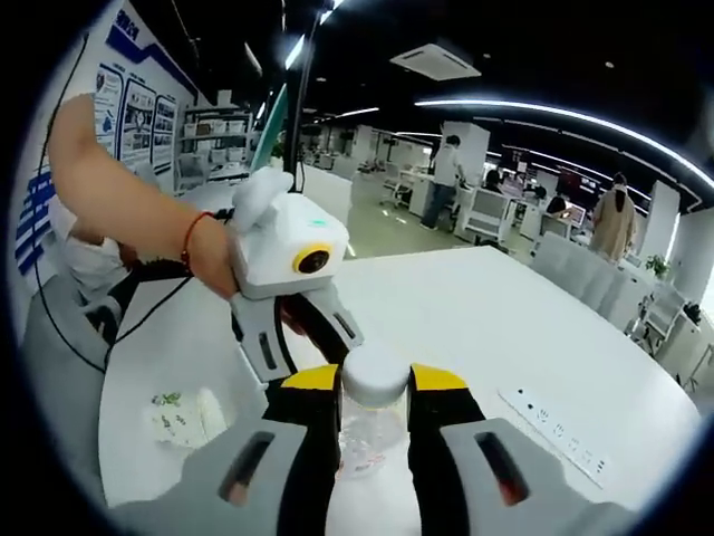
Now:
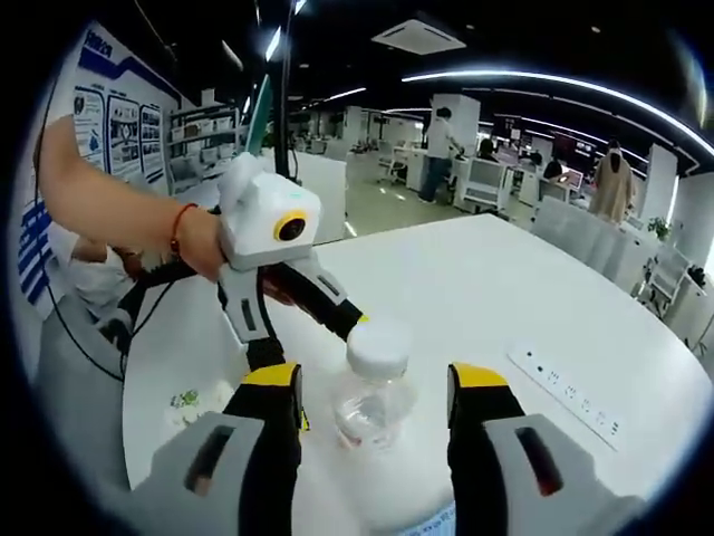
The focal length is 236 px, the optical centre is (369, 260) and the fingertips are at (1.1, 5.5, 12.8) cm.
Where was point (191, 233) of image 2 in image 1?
[202, 246]
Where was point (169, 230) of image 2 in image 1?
[181, 239]
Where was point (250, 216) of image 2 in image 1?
[267, 243]
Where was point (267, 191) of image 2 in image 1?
[287, 217]
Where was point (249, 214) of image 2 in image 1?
[266, 241]
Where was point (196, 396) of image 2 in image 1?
[179, 398]
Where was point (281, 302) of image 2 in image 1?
[293, 330]
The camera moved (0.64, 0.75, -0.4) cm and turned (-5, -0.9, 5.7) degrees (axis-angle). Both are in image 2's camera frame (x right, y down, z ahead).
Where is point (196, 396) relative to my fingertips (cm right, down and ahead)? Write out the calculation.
Match in image 1: (179, 398)
Lens distortion: too large to triangulate
Estimated depth ≈ 15.4 cm
Right of the camera ≈ -17.0 cm
Down from the camera ≈ 13.4 cm
From the fingertips = (right, down, depth) − fingertips = (-17.0, 13.4, 15.4) − (1.1, 5.5, 12.8) = (-18.1, 7.9, 2.6) cm
Would the fingertips close on that exact spot? no
